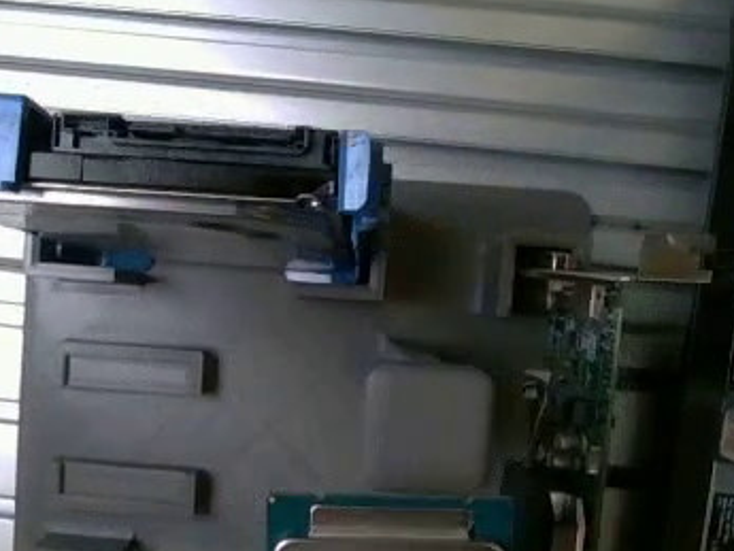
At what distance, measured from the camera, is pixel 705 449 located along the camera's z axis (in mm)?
309

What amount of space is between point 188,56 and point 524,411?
0.187m

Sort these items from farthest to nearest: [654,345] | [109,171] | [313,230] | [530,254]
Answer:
[654,345] > [530,254] > [313,230] > [109,171]

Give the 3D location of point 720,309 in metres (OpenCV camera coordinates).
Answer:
(0.128, 0.013, 0.310)

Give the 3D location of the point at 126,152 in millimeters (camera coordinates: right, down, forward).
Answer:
(-50, -26, 175)

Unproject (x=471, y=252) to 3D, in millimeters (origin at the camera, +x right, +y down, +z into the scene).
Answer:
(39, -8, 321)

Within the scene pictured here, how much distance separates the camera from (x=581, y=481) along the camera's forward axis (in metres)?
0.250

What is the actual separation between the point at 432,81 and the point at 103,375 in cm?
16.8

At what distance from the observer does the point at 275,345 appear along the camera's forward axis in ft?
1.047

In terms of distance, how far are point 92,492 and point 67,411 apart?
1.31 inches

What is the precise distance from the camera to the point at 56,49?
1.083ft

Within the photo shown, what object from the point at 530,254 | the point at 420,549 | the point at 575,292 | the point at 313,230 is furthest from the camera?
the point at 530,254

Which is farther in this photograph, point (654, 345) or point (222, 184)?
point (654, 345)

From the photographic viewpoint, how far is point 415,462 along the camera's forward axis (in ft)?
0.601

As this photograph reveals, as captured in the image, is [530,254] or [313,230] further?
[530,254]

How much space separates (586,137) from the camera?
1.091 ft

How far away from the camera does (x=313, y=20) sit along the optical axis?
0.332 metres

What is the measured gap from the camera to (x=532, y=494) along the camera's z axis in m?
0.258

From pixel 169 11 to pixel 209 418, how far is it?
0.519 feet

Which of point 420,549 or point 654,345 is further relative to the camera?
point 654,345

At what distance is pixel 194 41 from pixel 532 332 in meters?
0.171

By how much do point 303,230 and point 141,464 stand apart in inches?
6.07

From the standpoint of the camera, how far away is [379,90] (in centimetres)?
33.2
